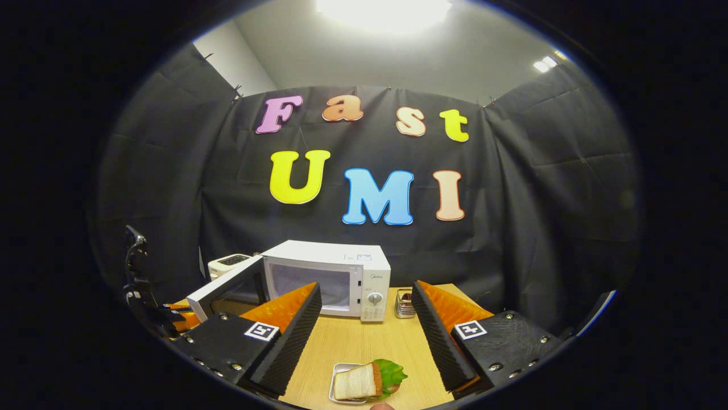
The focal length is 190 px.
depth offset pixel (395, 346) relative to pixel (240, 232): -45.7 cm
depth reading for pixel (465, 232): 87.4 cm
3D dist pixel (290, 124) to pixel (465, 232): 118.8 cm
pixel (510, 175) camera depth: 79.8 cm
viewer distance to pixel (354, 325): 47.1 cm
